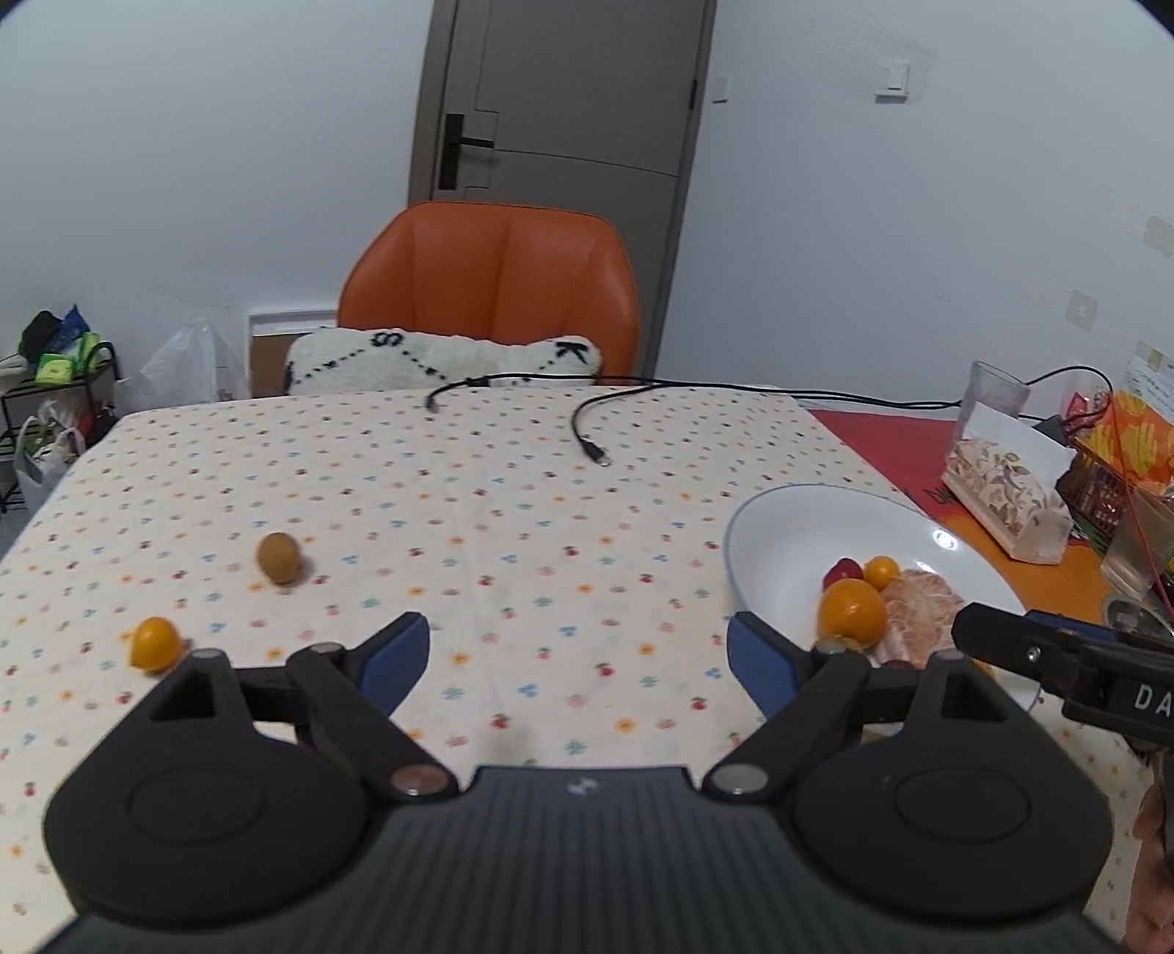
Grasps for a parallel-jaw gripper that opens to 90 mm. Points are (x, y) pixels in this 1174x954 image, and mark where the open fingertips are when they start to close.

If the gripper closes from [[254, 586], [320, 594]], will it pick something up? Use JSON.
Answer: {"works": false, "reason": "slips"}

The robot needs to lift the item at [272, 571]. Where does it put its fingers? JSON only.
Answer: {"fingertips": [[241, 578], [321, 558]]}

